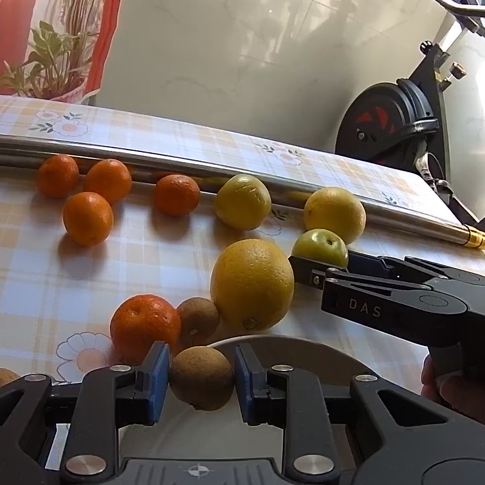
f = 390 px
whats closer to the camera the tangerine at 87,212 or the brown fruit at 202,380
brown fruit
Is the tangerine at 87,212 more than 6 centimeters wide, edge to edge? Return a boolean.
False
